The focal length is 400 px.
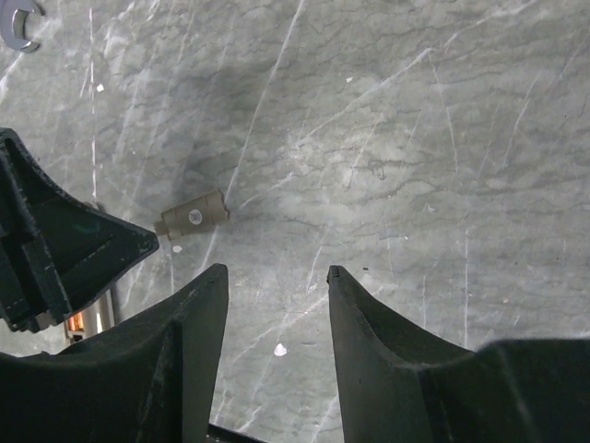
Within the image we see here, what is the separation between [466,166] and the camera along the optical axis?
21.8cm

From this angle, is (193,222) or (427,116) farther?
(193,222)

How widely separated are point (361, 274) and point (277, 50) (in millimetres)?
150

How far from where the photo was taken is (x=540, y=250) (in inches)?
8.22

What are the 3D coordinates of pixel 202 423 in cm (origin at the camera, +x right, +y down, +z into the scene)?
(-2.5, 5.4, 10.6)

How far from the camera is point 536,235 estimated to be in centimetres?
20.9

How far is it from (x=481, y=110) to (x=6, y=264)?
0.810 feet

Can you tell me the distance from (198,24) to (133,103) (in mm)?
79

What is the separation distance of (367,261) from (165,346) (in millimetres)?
181

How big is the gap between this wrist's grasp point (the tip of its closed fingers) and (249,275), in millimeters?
133

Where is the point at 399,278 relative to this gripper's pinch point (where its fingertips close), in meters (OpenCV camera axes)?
(0.069, 0.016, 0.090)

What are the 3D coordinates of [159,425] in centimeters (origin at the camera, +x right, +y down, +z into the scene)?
(-2.5, 3.8, 7.4)

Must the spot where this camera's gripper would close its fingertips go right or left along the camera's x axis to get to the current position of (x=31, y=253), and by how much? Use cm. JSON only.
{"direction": "left", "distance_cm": 11.8}

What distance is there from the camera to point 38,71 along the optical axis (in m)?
0.338

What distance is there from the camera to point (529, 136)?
0.205 m

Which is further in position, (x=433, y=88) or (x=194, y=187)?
(x=194, y=187)

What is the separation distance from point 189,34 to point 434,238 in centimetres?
21.3

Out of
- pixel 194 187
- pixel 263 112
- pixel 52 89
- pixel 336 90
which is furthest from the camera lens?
pixel 52 89

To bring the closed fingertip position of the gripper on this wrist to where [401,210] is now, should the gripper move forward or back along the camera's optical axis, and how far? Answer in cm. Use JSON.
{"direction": "forward", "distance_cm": 8.5}

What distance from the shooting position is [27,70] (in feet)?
1.124

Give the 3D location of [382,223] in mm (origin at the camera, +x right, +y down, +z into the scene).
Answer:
(52, 1, 239)

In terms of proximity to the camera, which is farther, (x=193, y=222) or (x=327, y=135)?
(x=193, y=222)

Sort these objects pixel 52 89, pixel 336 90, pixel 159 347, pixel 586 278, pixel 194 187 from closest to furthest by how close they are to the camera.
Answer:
pixel 159 347 → pixel 586 278 → pixel 336 90 → pixel 194 187 → pixel 52 89

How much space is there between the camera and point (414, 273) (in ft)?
0.772

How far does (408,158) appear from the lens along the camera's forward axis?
0.229 meters

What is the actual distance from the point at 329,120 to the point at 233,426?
0.232 meters

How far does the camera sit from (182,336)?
87 millimetres
